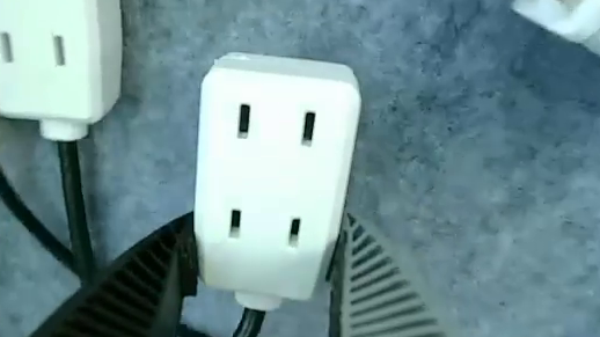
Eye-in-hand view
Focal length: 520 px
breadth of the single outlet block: 3.2 centimeters.
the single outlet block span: 6.0 centimeters.
